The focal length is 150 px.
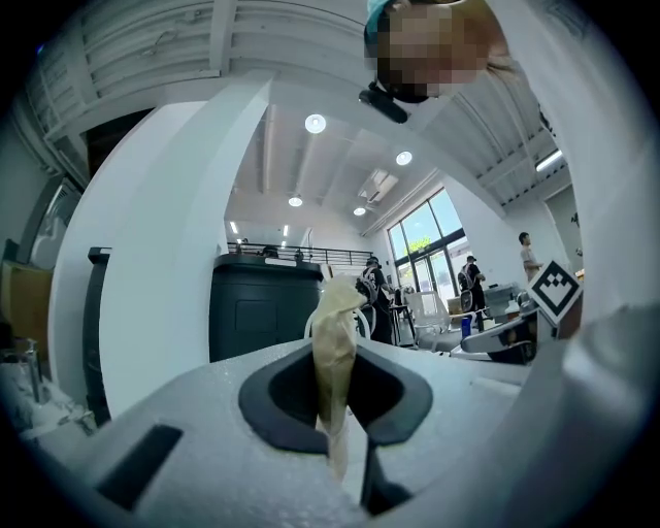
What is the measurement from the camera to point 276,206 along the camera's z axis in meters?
5.806

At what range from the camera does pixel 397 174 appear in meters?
5.008

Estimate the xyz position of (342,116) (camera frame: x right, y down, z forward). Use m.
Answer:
(0.107, -1.279, 1.074)

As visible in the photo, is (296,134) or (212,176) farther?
(296,134)

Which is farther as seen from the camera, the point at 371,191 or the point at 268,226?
the point at 268,226

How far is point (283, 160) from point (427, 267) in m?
6.252

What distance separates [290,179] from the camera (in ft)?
17.353

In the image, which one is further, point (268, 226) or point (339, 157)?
point (268, 226)

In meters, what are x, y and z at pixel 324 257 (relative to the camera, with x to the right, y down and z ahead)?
(-0.263, -0.157, 6.365)

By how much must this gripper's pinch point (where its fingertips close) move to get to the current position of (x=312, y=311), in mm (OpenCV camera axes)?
(-88, 175, 567)

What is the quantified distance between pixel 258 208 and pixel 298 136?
9.934 ft

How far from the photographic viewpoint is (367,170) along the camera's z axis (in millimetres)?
4972

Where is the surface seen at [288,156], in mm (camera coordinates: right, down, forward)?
(-1382, -3421, 4423)

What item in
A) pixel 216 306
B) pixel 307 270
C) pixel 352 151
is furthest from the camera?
pixel 352 151

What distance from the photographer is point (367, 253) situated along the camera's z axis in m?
7.114

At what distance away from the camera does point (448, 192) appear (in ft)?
13.204

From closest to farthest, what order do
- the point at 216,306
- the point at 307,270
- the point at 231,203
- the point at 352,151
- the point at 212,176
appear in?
the point at 212,176
the point at 216,306
the point at 307,270
the point at 352,151
the point at 231,203

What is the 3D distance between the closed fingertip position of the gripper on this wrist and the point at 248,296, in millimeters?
540

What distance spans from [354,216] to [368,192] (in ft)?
5.871

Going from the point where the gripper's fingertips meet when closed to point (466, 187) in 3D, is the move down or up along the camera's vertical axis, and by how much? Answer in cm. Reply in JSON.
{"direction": "up", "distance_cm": 124.6}

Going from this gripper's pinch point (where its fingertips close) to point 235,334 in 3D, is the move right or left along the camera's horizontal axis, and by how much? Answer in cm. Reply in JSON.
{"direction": "left", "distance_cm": 34.9}

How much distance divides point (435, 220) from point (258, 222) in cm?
651.2

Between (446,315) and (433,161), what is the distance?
181.4cm

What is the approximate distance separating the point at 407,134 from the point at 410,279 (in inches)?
211.23

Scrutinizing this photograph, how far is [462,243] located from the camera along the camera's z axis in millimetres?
4012

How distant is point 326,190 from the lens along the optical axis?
19.074ft

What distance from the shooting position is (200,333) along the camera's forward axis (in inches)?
13.66
